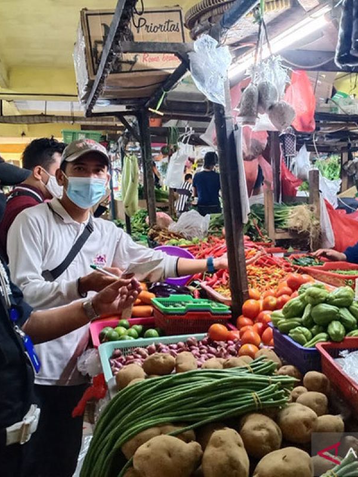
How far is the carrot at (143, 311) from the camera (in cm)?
357.8
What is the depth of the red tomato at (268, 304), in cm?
323.4
